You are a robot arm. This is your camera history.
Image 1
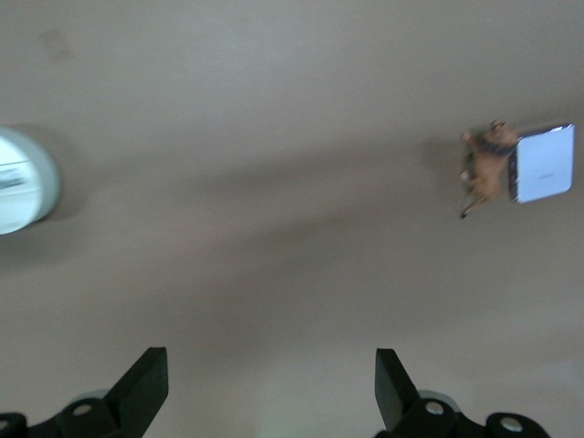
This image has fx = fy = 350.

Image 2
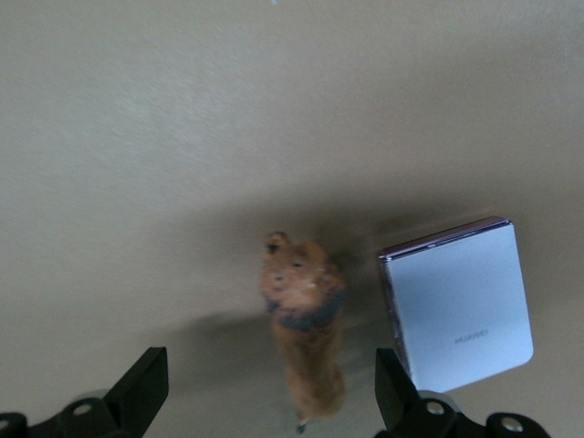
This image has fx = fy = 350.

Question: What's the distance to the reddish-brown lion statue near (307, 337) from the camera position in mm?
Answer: 148

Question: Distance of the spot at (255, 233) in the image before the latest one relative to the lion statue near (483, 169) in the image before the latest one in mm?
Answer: 304

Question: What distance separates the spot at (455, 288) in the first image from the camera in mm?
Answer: 510

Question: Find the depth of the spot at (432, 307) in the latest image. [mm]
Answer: 194

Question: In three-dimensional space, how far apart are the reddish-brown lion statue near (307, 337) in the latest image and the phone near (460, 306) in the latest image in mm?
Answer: 100

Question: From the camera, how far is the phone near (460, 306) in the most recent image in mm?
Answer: 196

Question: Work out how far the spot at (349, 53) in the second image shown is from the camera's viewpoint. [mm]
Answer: 184

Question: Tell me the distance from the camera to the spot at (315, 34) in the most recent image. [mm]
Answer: 181

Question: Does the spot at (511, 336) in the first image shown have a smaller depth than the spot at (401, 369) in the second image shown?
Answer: no

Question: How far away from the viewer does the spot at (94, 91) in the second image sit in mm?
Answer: 175

